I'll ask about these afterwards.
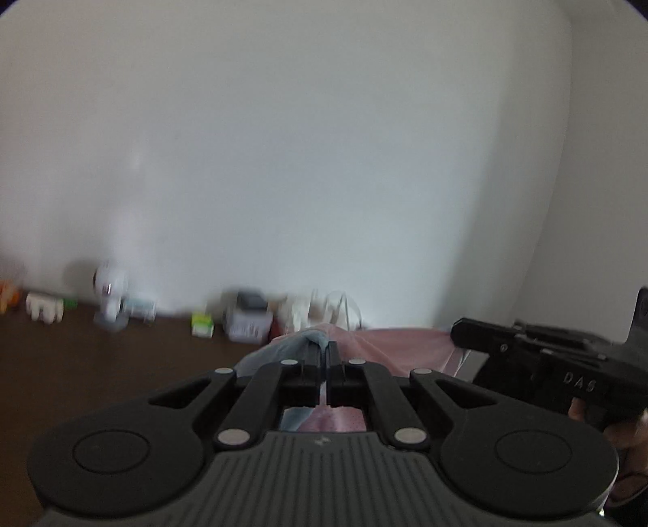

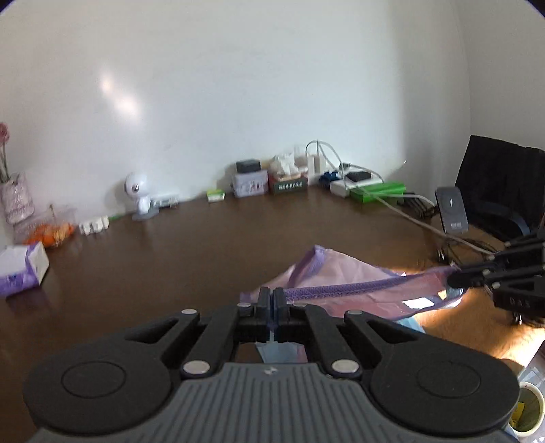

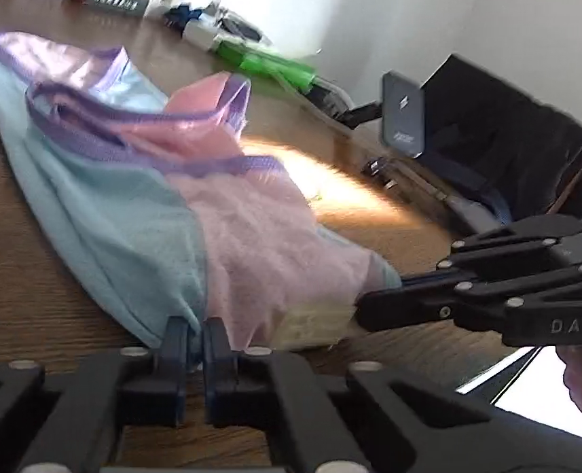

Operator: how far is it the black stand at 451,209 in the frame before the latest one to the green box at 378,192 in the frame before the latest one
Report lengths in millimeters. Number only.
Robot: 239
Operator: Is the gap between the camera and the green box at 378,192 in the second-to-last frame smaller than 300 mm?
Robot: no
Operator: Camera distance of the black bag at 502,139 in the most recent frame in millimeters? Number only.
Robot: 903
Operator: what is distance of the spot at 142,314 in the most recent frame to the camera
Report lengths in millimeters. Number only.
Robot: 159
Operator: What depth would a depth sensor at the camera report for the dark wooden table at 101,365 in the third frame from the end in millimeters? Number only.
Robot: 396
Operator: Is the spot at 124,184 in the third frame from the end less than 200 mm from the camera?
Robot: no
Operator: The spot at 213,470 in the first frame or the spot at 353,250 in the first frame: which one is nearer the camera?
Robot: spot at 213,470 in the first frame
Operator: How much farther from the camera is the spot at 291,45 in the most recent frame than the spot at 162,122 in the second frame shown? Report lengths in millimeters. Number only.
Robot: 362
